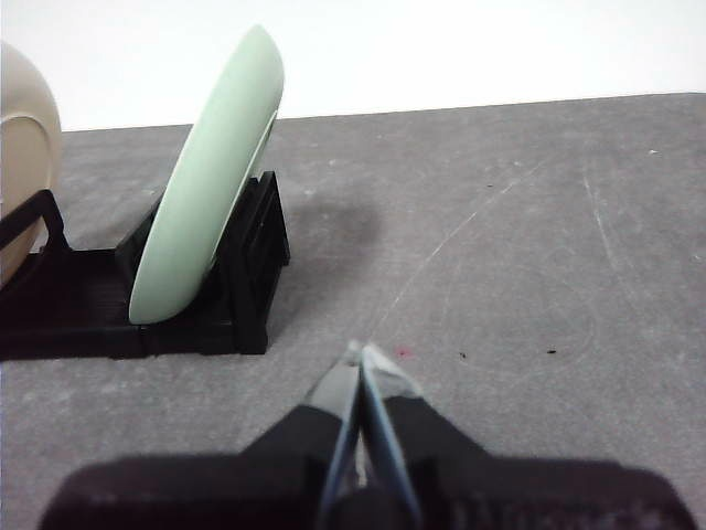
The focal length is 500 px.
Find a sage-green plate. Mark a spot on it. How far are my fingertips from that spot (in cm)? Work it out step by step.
Where the fingertips would meet: at (361, 359), depth ≈ 13.4 cm
Sage-green plate: at (226, 140), depth ≈ 23.3 cm
Ahead = object depth − fingertip depth = 23.3 − 13.4 = 9.9 cm
Right of the fingertips ≈ -6.3 cm
Down from the fingertips ≈ -8.3 cm
Distance = √(ahead² + right² + down²) = √(9.9² + (-6.3)² + (-8.3)²) = 14.4 cm
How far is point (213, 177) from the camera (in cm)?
23.2
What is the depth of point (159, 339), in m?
0.318
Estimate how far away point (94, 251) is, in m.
0.406
